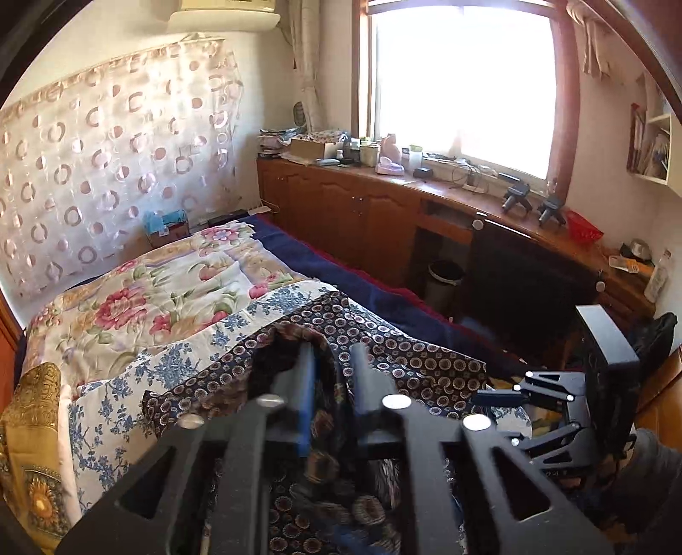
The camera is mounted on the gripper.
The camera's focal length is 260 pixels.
**farther from camera: the spot at column 141, row 200 or the spot at column 399, row 434?**
the spot at column 141, row 200

**Can you measure the spot at column 399, row 434 to the spot at column 141, row 200, in centimeters?**
around 206.6 cm

**what is distance of the spot at column 271, row 134 to the camera
(in centimeters)**
around 180.5 cm

**Based on this photo, what's the distance between the spot at column 376, row 435 and the spot at column 271, row 134, in centimeters?**
around 220.8 cm

